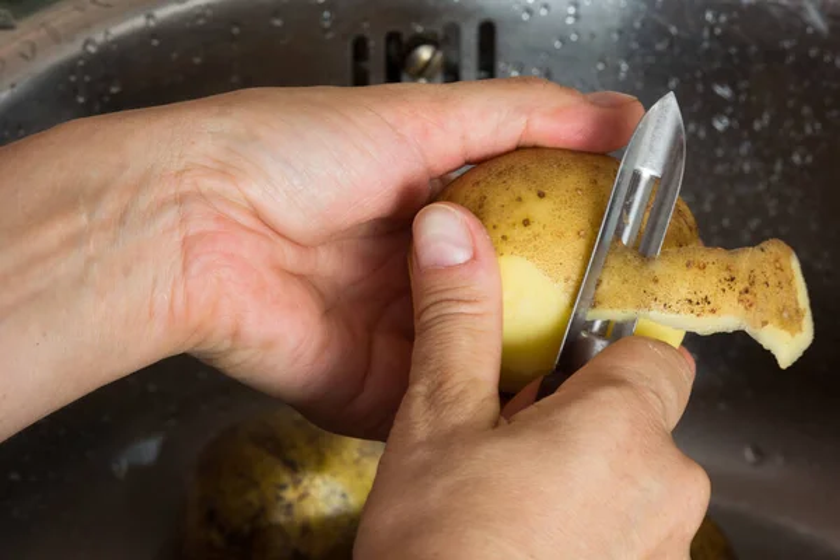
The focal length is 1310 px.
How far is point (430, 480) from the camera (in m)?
0.314
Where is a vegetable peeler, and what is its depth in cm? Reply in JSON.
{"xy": [623, 227], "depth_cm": 36.1}
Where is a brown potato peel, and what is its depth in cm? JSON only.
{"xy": [713, 293], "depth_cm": 35.8}
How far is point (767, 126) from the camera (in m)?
0.535
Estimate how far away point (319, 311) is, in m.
0.424
